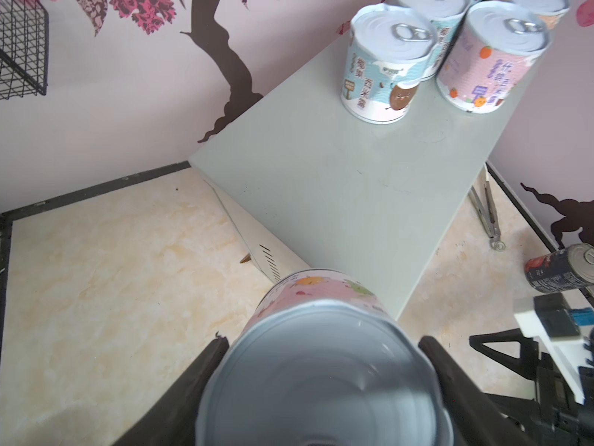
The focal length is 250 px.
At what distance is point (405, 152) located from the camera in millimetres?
224

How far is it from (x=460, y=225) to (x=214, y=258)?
1.882 feet

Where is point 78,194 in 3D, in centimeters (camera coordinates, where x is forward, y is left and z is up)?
(62.4, 50.0, 6.2)

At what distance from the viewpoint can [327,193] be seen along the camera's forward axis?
208 millimetres

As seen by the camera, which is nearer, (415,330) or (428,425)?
(428,425)

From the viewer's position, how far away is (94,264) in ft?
1.825

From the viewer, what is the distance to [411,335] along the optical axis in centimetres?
48.4

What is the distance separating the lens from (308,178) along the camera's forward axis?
214mm

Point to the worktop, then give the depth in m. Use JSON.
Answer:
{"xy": [345, 185], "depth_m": 0.211}

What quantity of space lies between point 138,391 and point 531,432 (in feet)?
1.829

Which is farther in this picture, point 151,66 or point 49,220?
point 49,220

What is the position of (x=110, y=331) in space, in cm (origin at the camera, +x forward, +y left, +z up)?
(50.8, 34.2, -18.7)

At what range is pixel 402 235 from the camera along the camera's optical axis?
0.631 ft

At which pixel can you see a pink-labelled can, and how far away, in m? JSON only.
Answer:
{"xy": [318, 385], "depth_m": 0.077}

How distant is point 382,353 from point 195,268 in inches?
20.87

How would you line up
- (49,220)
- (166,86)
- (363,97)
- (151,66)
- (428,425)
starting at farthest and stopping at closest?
(49,220) → (166,86) → (151,66) → (363,97) → (428,425)

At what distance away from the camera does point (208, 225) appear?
1.911 ft

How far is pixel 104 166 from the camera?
0.611m

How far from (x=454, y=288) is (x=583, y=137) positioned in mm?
403
